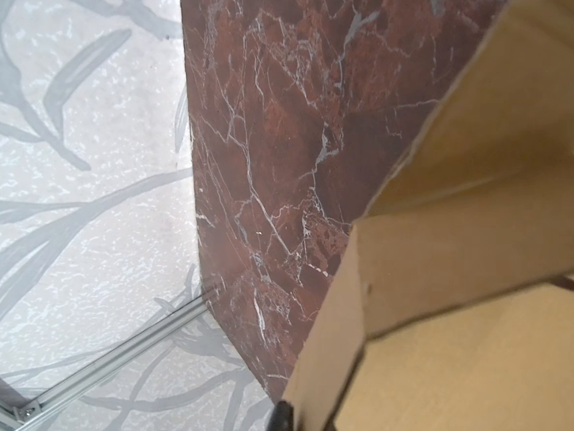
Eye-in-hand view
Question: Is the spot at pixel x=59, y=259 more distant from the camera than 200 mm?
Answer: yes

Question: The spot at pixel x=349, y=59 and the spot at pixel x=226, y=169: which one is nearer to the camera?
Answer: the spot at pixel x=349, y=59

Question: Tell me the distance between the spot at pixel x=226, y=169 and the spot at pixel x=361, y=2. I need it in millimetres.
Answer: 252 mm

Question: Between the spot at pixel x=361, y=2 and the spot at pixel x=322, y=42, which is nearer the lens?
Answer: the spot at pixel x=361, y=2

